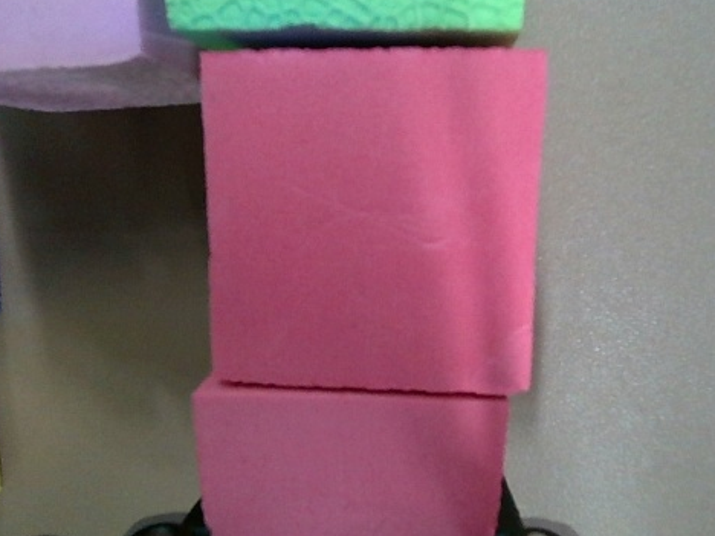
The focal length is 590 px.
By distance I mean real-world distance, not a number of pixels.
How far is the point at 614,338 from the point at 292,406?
96 millimetres

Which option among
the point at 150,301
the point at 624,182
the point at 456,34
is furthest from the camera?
the point at 150,301

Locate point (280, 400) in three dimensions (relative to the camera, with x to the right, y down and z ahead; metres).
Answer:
(-0.014, 0.025, 0.111)

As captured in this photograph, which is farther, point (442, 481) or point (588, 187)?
point (588, 187)

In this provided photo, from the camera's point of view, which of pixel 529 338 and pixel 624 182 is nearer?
pixel 529 338

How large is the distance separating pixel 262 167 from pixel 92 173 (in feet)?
0.30

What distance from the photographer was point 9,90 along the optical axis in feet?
0.43

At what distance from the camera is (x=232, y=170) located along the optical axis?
106 mm

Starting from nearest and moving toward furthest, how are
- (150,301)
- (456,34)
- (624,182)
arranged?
1. (456,34)
2. (624,182)
3. (150,301)

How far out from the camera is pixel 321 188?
10.4 centimetres

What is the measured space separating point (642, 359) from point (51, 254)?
172mm

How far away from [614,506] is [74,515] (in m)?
0.17

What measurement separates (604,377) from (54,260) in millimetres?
162

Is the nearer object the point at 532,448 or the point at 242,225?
the point at 242,225

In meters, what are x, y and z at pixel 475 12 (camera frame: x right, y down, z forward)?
(0.019, -0.041, 0.095)

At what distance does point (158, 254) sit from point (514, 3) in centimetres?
12.2

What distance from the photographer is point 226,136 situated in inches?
4.12

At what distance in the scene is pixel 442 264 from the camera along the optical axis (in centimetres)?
10.3

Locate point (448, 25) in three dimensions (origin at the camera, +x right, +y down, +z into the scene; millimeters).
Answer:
(15, -39, 96)

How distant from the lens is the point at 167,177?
17.0 cm

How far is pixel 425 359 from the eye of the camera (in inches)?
4.19

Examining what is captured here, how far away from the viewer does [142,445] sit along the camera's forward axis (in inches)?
7.36

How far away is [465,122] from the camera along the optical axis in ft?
0.32
